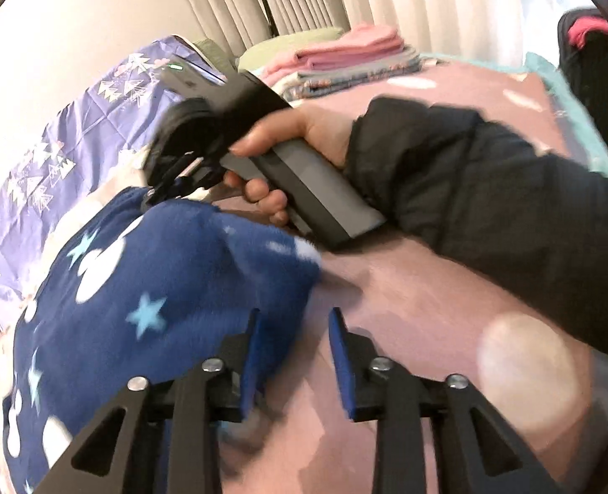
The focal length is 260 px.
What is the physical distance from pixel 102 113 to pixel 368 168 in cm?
115.1

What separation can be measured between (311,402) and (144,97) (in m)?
1.20

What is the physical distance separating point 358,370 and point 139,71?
4.292 feet

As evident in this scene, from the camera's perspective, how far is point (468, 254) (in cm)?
11.8

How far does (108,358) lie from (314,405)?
10.5cm

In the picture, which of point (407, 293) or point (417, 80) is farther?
point (417, 80)

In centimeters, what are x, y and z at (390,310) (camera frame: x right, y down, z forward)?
(4.5, 3.2, 12.5)

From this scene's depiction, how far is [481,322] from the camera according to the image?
0.11 meters

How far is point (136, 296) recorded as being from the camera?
0.12 metres

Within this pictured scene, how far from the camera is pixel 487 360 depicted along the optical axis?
93 mm

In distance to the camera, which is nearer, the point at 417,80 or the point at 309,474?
the point at 309,474

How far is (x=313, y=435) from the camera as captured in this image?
0.09 metres

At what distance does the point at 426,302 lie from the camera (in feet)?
0.40

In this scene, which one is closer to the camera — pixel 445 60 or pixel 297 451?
pixel 297 451

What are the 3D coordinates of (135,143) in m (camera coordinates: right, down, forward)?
(-0.651, -0.406, 0.796)

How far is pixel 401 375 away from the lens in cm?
6.6

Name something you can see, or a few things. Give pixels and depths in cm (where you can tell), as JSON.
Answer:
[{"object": "pink spotted bedspread", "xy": [419, 306], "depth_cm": 12.2}, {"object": "navy fleece garment", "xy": [142, 296]}, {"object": "curtains", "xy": [310, 3]}]

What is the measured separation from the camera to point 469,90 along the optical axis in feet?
0.84
